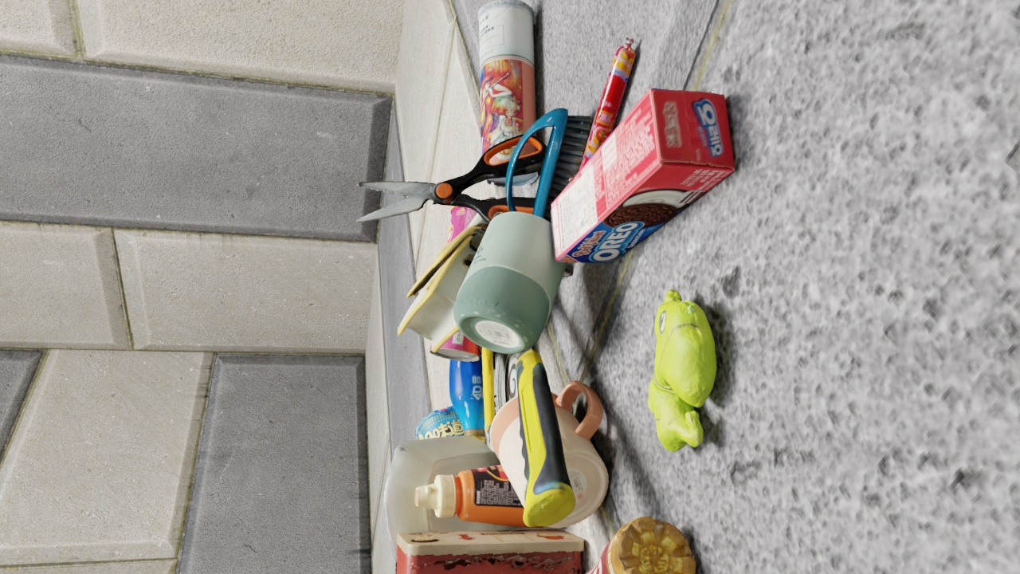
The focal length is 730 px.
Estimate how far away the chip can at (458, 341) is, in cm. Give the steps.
Edges: (475, 215), (472, 361)
Real size parallel to the image plane: about 20.1 cm
Apparent size = sqrt((475 - 472)^2 + (361 - 215)^2) = 146 px
Depth = focal length * real size / apparent size = 730 * 20.1 / 146 = 100.5 cm
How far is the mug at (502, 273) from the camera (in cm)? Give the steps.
Edges: (542, 217), (486, 348)
Real size parallel to the image plane: about 13.1 cm
Apparent size = sqrt((542 - 486)^2 + (348 - 217)^2) = 142 px
Depth = focal length * real size / apparent size = 730 * 13.1 / 142 = 67.3 cm
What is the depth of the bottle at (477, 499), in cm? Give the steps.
Edges: (414, 497), (523, 508)
Real size parallel to the image plane: about 10.9 cm
Apparent size = sqrt((523 - 414)^2 + (508 - 497)^2) = 110 px
Depth = focal length * real size / apparent size = 730 * 10.9 / 110 = 72.3 cm
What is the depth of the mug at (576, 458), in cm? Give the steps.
Edges: (569, 382), (569, 526)
Real size parallel to the image plane: about 13.0 cm
Apparent size = 526 - 382 = 144 px
Depth = focal length * real size / apparent size = 730 * 13.0 / 144 = 65.9 cm
